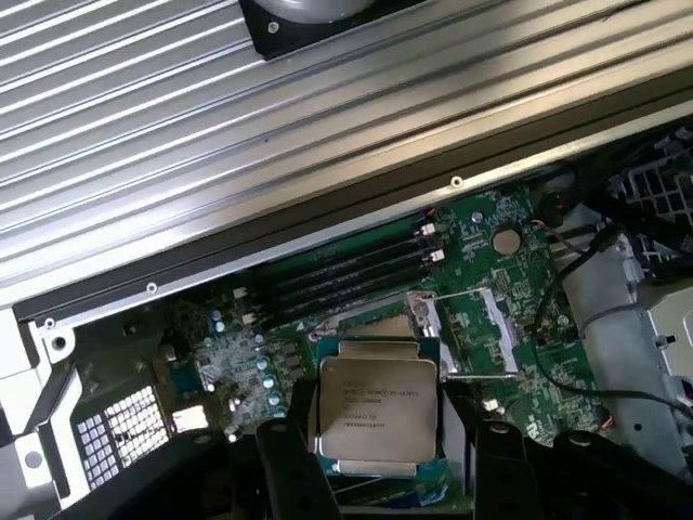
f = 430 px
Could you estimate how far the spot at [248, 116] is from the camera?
About 36.0cm.
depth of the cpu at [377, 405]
I'd say 13.9cm.
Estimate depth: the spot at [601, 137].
17.1cm or so.
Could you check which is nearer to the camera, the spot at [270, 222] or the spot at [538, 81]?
The spot at [270, 222] sits closer.
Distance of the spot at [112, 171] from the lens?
Maybe 36.3cm.
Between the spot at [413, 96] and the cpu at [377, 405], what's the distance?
roughly 28.3cm
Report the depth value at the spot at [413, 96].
Around 35.0cm.
